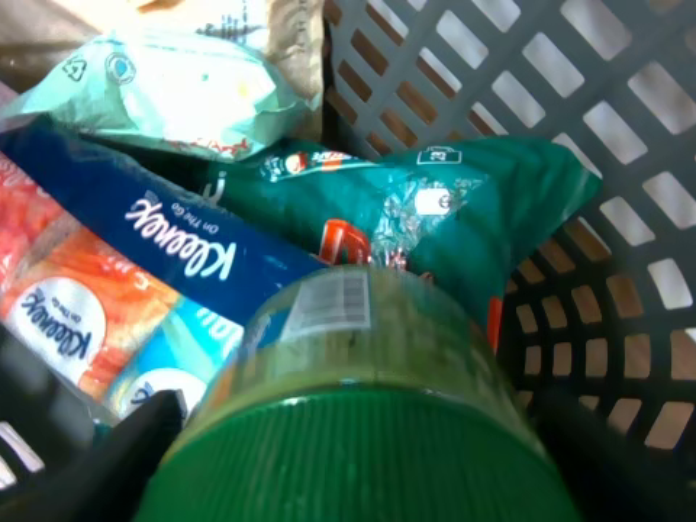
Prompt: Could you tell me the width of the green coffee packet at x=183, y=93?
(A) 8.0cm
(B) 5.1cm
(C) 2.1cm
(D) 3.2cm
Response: B

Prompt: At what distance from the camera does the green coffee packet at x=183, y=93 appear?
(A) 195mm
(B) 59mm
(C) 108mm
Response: A

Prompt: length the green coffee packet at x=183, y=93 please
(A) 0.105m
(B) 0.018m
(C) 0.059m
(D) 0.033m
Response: A

